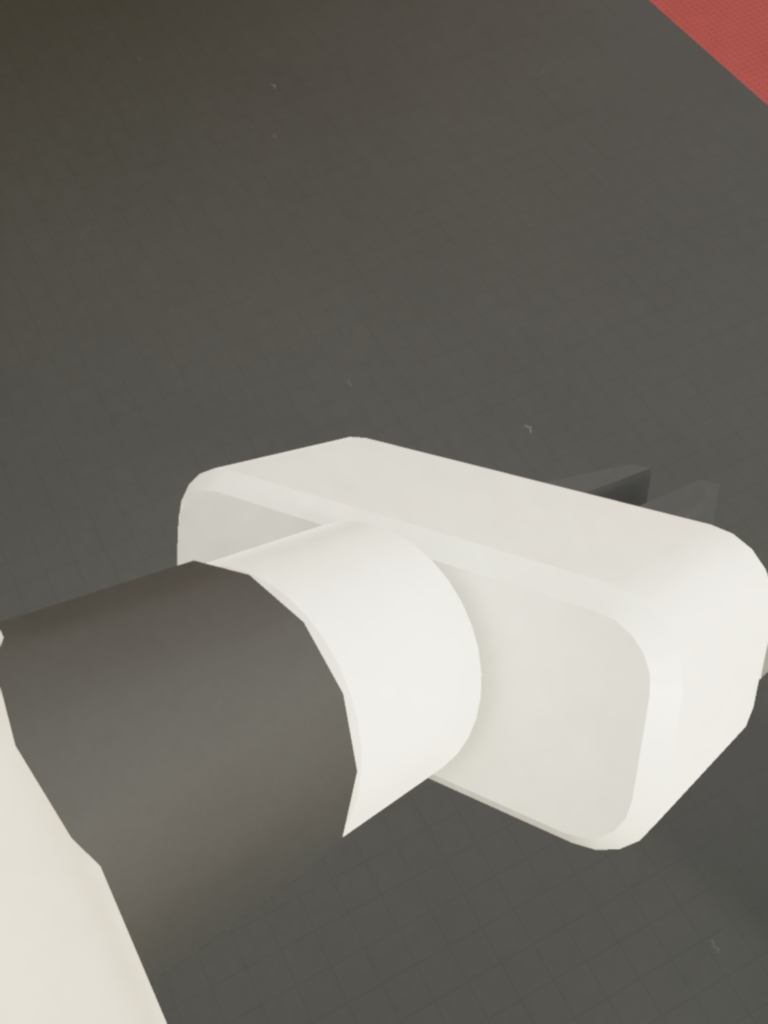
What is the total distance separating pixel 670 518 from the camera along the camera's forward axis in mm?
213

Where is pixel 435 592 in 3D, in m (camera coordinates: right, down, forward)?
(0.009, 0.014, 0.182)

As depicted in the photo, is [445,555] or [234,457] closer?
[445,555]

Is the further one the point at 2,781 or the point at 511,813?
the point at 511,813

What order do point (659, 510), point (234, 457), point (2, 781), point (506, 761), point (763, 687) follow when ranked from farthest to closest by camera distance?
point (234, 457)
point (763, 687)
point (659, 510)
point (506, 761)
point (2, 781)

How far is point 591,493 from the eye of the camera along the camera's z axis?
0.942ft

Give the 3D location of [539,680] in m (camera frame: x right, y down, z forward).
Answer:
(0.026, 0.029, 0.182)

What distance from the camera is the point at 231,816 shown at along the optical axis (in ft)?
0.446

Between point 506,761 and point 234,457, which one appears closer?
point 506,761

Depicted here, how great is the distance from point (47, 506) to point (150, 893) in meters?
0.356

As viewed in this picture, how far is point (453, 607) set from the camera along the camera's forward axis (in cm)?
18.3

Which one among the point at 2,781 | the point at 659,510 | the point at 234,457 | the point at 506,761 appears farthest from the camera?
the point at 234,457

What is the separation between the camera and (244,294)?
0.521 metres

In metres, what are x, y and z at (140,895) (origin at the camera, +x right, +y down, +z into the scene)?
(-0.028, 0.044, 0.124)

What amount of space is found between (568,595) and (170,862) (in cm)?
7.9

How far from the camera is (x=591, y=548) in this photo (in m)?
0.191

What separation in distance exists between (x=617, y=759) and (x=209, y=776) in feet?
0.243

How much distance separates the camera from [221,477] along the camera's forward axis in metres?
0.221

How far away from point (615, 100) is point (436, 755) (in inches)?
19.92

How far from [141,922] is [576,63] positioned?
0.589 meters

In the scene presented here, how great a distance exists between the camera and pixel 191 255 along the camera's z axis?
1.760ft

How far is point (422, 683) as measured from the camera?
0.562 ft

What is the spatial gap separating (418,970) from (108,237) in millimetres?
378
